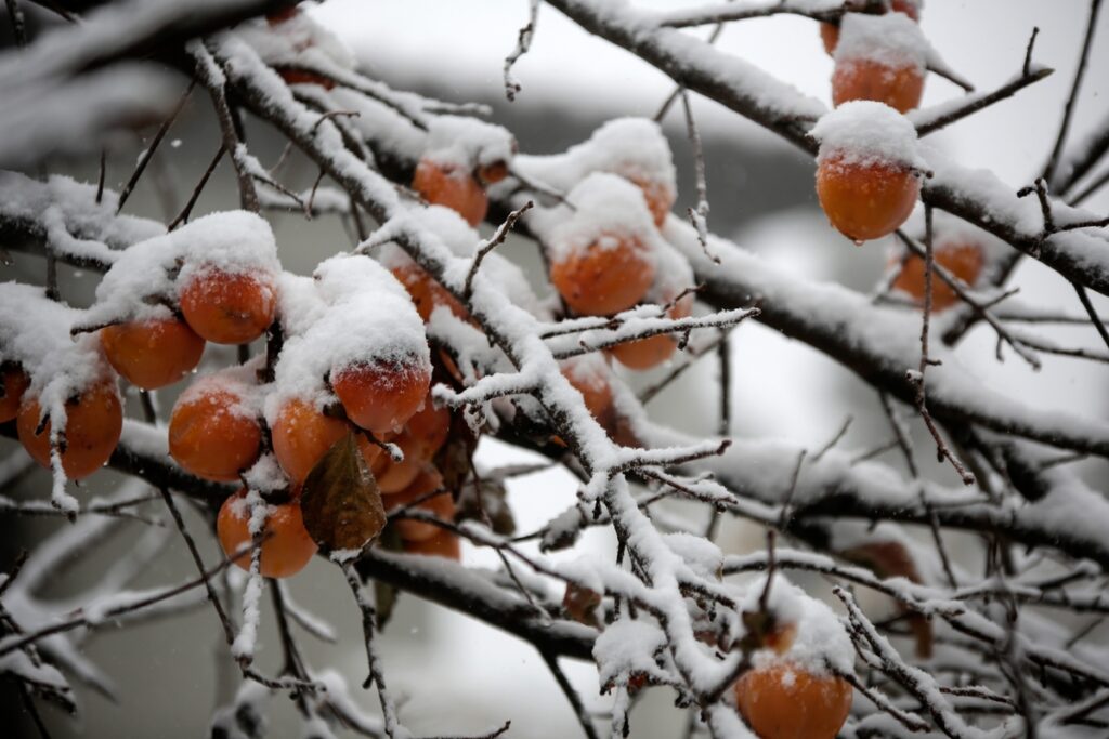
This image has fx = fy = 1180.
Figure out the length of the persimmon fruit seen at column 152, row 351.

Approx. 0.06 metres

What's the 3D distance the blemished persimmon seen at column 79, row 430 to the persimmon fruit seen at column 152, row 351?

Approx. 0.07 metres

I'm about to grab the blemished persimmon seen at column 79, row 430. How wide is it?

Approx. 0.06 metres

